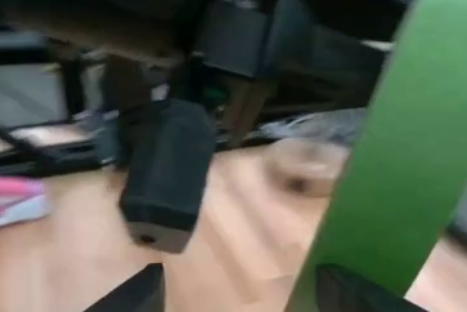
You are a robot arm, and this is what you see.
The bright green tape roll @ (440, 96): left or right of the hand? right
